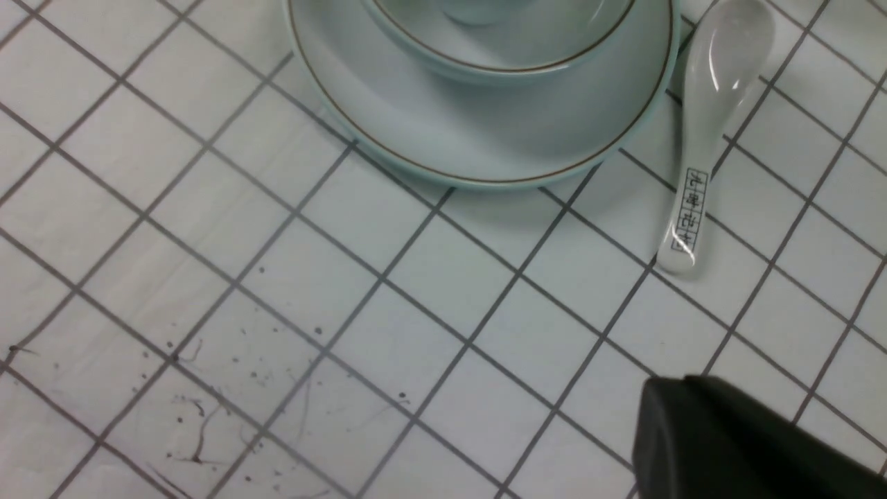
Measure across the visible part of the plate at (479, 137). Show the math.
Real size ≈ 15.2 cm
Edge pixels: (320, 94), (662, 94)
Apparent size = 662 − 320 = 342 px
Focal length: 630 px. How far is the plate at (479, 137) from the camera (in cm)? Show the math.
Distance = focal length × real size ÷ apparent size = 630 × 15.2 ÷ 342 = 28.0 cm
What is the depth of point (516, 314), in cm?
28.2
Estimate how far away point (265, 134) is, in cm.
28.0
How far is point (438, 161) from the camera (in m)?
0.274
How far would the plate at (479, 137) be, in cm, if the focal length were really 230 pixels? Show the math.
Distance = focal length × real size ÷ apparent size = 230 × 15.2 ÷ 342 = 10.2 cm
